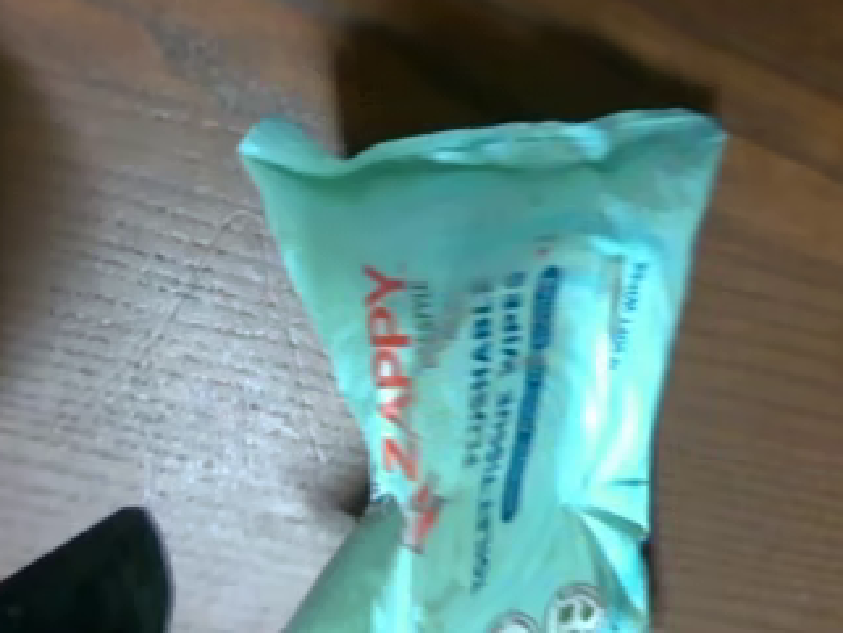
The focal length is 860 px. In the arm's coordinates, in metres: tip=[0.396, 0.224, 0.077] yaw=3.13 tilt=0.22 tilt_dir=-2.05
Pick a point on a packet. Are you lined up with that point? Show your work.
Packet: pixel (487, 245)
Going straight down, the gripper lands at: (515, 389)
Error right in the picture ≈ -0.004 m
Error up in the picture ≈ 0.025 m
Picture right, in the arm's axes = (cos(yaw), sin(yaw)) = (cos(3.13), sin(3.13)) = (-1.000, 0.012)
Picture up, in the arm's axes = (-sin(yaw), cos(yaw)) = (-0.012, -1.000)
Move = error right × picture right + error up × picture up = -0.004 × (-1.000, 0.012) + 0.025 × (-0.012, -1.000) = (0.004, -0.025) m
Target = tip + move = (0.396, 0.224) + (0.004, -0.025) = (0.400, 0.199) m
Distance to move = √(0.004² + (-0.025)²) = 0.025 m
Lined up (within 0.02 m)? 0.025 ≥ 0.02, so no
